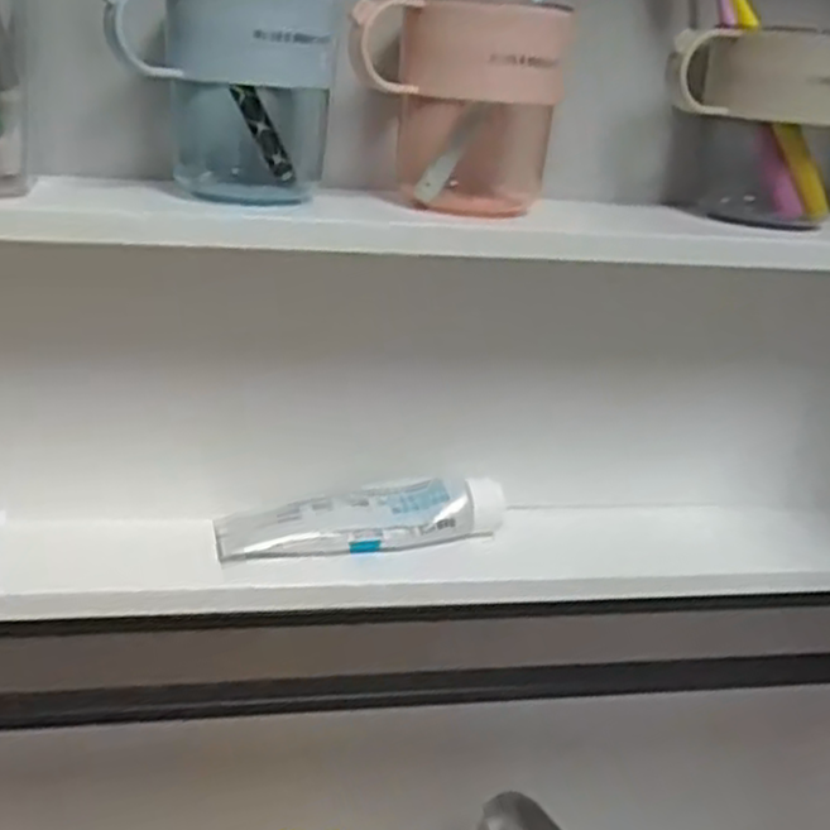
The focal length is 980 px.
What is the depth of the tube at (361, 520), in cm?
55.6
